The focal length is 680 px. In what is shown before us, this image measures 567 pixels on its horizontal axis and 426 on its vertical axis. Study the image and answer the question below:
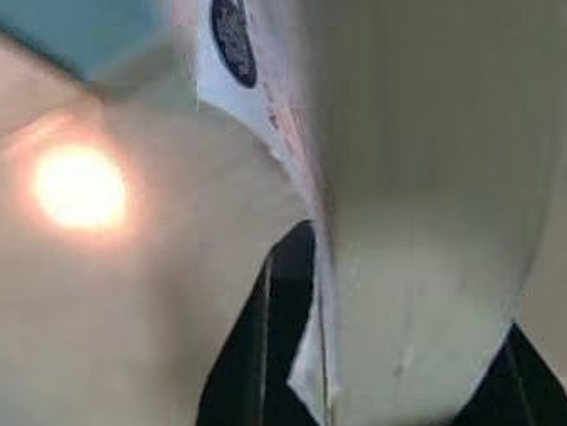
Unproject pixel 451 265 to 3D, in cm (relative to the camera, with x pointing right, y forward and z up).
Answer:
(1.5, 5.9, -0.4)

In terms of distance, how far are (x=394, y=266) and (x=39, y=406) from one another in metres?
0.89

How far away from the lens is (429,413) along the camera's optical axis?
67 mm

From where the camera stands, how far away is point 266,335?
0.07 meters

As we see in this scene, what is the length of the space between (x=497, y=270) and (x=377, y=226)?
12 millimetres

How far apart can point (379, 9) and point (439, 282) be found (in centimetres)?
2.4

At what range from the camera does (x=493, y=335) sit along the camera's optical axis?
64 mm

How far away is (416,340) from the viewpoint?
0.204 ft

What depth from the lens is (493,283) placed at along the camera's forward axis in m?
0.06

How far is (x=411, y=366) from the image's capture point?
6.4cm

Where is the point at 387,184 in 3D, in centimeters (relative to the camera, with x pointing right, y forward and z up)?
(0.9, 5.6, 0.2)

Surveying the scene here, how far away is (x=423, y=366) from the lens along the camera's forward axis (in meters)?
0.06

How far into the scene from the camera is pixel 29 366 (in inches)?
33.96

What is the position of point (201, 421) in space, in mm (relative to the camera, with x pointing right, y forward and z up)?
(-8, 68, -20)

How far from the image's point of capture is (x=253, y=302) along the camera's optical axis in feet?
0.25
